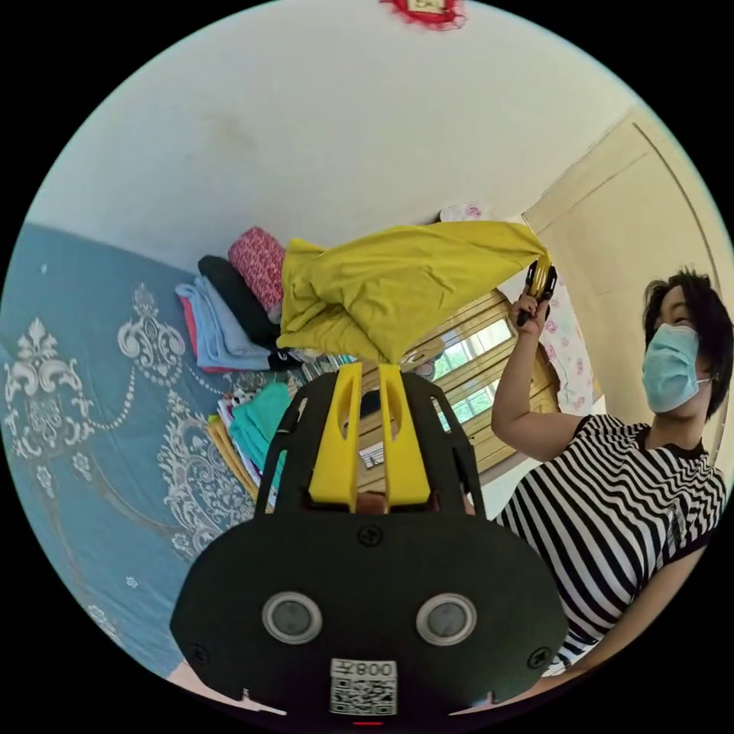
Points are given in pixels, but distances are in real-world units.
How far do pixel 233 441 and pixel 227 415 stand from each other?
0.273 ft

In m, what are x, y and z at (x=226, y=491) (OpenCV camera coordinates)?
(-0.393, 0.320, 0.458)

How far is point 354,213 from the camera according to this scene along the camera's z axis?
3.179ft

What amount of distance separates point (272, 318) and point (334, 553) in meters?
0.67

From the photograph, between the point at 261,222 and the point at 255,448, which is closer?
the point at 255,448

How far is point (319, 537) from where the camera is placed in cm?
4.6

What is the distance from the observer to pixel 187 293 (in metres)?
0.54

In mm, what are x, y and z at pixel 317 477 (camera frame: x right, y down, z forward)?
(-18, 35, 66)

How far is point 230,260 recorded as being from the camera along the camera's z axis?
24.01 inches

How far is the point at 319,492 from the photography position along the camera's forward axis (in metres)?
0.06

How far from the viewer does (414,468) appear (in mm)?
69

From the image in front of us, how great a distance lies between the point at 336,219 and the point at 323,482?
4.034 ft

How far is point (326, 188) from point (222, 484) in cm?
115.3

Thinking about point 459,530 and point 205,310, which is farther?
point 205,310

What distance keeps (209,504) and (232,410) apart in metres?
0.29

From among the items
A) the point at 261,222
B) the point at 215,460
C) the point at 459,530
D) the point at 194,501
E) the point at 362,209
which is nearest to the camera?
the point at 459,530

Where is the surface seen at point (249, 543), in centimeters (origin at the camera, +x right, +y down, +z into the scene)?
(-3.3, 4.6, 4.2)

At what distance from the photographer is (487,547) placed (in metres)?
0.04

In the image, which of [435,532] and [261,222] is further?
[261,222]

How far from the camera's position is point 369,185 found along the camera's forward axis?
2.631 ft

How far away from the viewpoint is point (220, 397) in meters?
0.63

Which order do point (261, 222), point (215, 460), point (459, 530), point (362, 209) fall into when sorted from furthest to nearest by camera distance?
point (362, 209) → point (261, 222) → point (215, 460) → point (459, 530)

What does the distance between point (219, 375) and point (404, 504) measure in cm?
82.8
